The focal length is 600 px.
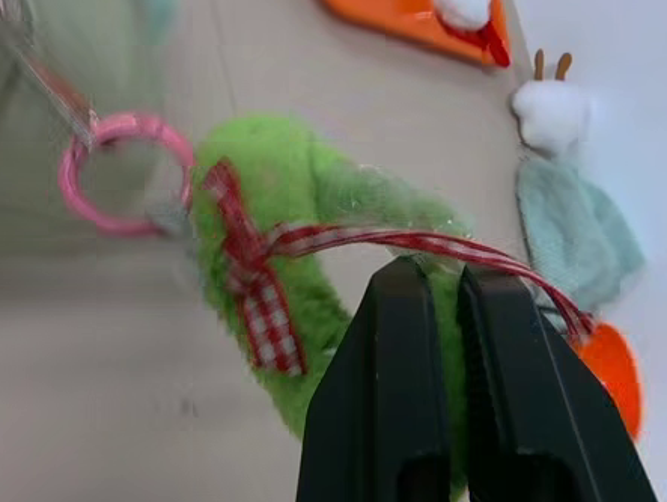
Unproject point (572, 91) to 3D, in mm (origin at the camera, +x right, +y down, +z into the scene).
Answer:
(232, -155, 553)

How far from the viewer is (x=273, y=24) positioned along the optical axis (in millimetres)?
383

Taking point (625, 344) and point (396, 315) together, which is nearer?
point (396, 315)

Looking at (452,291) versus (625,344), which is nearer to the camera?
(452,291)

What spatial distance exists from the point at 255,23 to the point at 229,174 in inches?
11.51

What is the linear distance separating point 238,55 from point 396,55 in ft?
0.515

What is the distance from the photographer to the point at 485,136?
0.528m

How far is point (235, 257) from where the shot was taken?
111 mm

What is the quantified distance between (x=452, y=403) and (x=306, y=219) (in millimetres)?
46

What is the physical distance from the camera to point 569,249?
20.87 inches

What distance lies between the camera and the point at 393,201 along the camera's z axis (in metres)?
0.107

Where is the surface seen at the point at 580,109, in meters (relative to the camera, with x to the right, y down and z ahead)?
(0.240, -0.137, 0.555)

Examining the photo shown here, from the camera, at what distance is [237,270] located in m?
0.111

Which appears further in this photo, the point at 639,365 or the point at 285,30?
the point at 639,365

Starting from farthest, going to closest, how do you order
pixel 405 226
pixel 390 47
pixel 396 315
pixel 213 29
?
pixel 390 47 > pixel 213 29 > pixel 405 226 > pixel 396 315

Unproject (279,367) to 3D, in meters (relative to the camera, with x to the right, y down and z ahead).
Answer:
(-0.009, 0.020, 0.104)

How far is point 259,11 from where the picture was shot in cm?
37.8

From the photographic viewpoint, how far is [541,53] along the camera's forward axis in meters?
0.574

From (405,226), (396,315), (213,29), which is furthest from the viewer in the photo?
(213,29)

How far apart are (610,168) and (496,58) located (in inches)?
6.02

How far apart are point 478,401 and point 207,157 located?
0.242 ft

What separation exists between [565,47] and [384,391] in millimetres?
586

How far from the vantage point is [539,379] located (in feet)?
0.214
